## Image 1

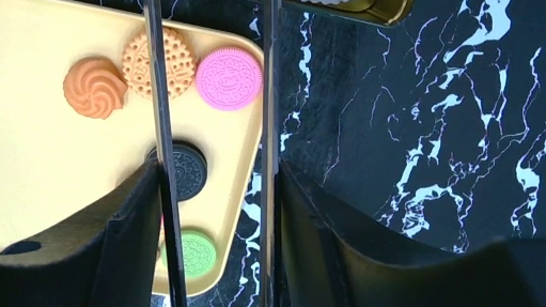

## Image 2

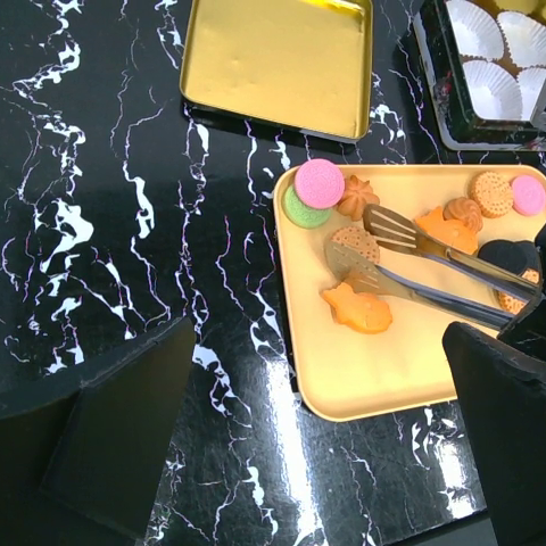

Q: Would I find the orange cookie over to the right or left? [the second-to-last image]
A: left
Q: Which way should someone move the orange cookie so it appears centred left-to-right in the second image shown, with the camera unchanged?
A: left
